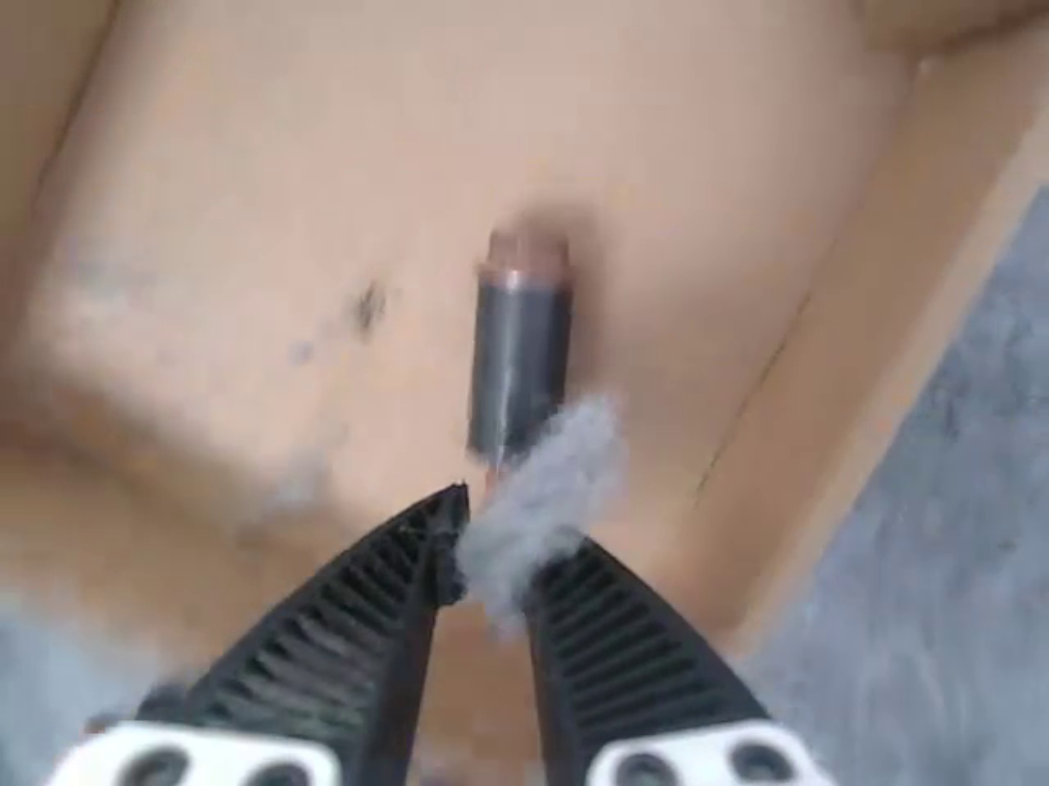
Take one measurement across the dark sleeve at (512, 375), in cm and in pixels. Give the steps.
Real size: about 1.9 cm
Endpoints: (473, 372), (564, 379)
Size in the image = sqrt((564 - 473)^2 + (379 - 372)^2) = 91 px
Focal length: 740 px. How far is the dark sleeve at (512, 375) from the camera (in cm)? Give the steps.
Distance = focal length * real size / size in the image = 740 * 1.9 / 91 = 15.5 cm
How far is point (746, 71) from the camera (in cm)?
14.7
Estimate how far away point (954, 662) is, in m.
0.164
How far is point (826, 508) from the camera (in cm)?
11.8
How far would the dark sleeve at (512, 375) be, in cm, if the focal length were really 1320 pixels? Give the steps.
Distance = focal length * real size / size in the image = 1320 * 1.9 / 91 = 27.6 cm
